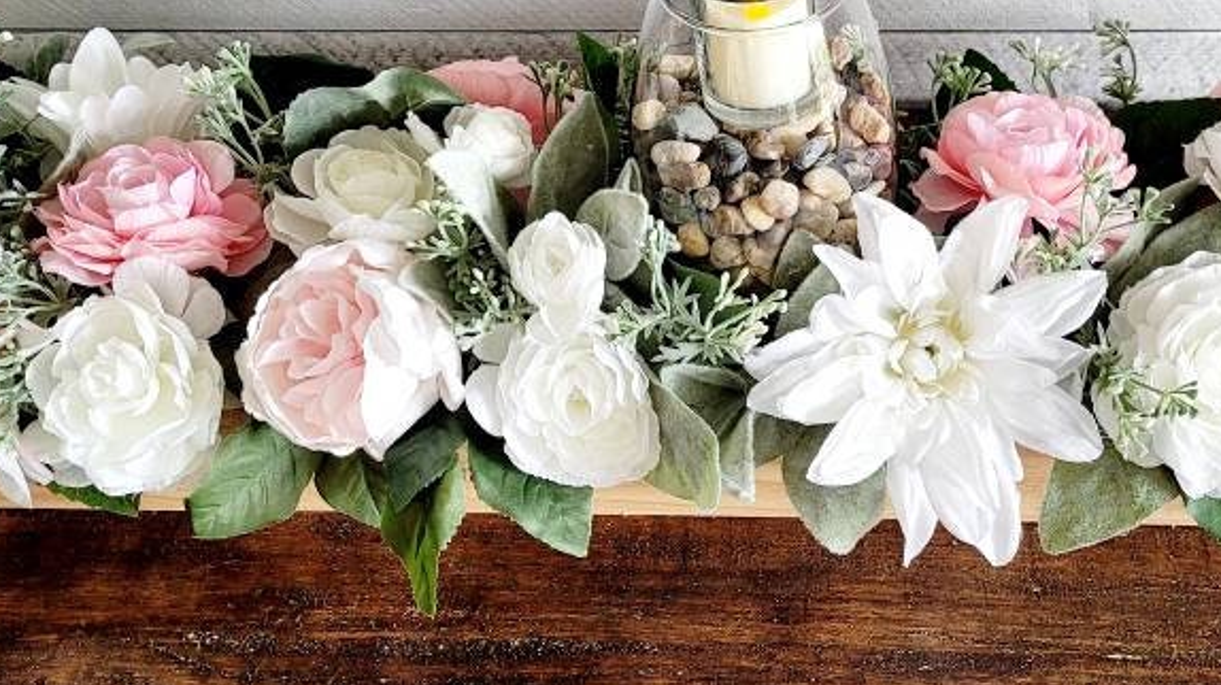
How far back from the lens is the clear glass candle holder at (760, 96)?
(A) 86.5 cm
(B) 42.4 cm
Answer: A
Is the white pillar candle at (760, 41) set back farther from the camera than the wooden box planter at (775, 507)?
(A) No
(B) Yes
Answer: A
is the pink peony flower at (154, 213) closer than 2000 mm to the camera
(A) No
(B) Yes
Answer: B
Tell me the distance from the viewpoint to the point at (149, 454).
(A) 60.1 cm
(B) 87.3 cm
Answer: B
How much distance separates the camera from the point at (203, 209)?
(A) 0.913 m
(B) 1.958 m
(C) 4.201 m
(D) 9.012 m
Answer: A
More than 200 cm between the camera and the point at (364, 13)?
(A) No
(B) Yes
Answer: A
